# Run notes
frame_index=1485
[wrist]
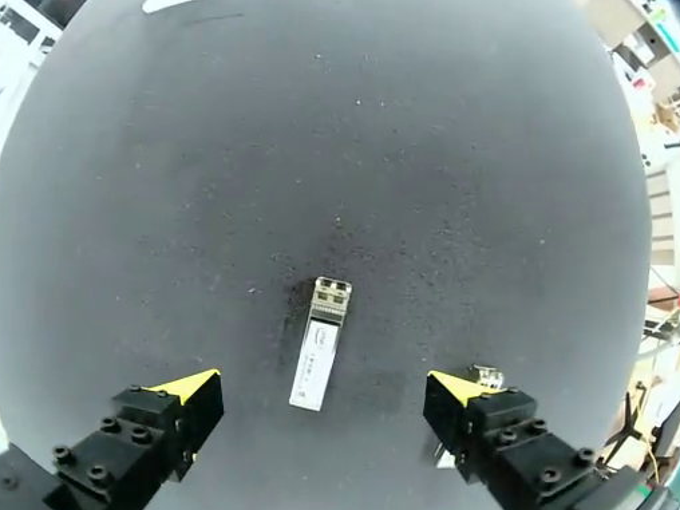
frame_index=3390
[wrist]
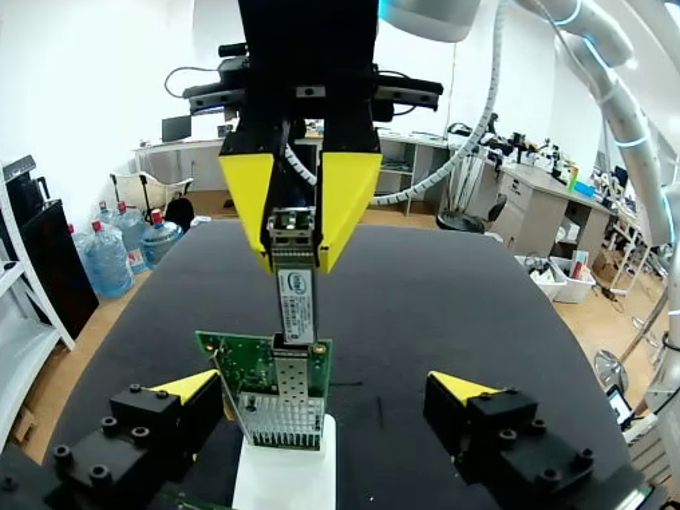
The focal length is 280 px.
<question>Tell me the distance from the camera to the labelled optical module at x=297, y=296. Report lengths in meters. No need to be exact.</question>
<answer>0.11</answer>
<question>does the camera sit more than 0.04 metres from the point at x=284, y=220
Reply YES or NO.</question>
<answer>YES.</answer>
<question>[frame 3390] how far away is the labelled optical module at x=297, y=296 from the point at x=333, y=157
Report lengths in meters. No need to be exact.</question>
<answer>0.06</answer>
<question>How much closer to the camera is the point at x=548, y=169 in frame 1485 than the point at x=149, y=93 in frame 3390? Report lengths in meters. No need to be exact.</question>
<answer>1.83</answer>
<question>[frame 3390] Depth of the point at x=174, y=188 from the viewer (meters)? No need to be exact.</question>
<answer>1.71</answer>
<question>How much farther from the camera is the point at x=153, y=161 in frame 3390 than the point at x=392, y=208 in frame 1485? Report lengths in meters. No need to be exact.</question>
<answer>2.20</answer>
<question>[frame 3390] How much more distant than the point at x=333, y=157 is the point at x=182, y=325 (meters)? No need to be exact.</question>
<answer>0.19</answer>
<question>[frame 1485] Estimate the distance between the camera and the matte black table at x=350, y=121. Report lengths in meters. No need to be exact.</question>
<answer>0.12</answer>
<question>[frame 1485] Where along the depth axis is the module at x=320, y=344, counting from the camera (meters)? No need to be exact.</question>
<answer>0.11</answer>
